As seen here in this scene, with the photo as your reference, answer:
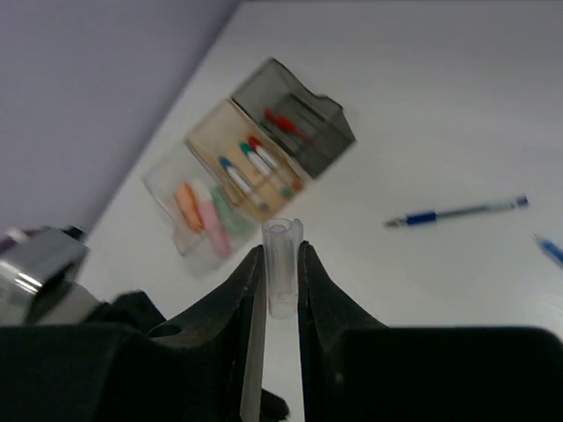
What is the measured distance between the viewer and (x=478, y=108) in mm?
426

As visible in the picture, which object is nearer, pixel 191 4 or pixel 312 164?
pixel 312 164

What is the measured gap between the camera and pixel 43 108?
1.856ft

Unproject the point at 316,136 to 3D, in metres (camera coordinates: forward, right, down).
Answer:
(0.435, 0.039, -0.083)

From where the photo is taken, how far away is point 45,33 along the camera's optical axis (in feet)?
1.769

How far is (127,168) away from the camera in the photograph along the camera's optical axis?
69.0 centimetres

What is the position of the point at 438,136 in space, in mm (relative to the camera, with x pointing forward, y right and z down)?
(434, 176, -84)

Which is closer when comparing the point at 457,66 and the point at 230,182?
the point at 457,66

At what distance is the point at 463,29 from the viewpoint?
0.484 metres

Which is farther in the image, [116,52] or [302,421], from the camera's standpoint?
[116,52]

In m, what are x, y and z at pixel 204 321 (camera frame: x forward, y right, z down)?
(0.082, -0.016, 0.023)

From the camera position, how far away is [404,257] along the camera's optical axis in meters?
0.393

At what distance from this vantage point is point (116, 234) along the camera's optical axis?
2.007 ft

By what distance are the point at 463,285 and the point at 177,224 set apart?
346mm

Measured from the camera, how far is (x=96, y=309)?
9.37 inches

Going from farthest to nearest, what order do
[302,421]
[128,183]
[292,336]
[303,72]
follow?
[128,183]
[303,72]
[292,336]
[302,421]

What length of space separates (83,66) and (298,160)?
379mm

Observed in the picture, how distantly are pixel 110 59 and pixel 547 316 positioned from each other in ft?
2.150

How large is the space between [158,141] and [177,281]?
269 millimetres

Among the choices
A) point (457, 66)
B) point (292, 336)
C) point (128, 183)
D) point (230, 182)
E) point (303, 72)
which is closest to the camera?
point (292, 336)

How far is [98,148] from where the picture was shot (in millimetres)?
643

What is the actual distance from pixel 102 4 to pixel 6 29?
0.442 ft

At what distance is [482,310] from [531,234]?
0.083 meters
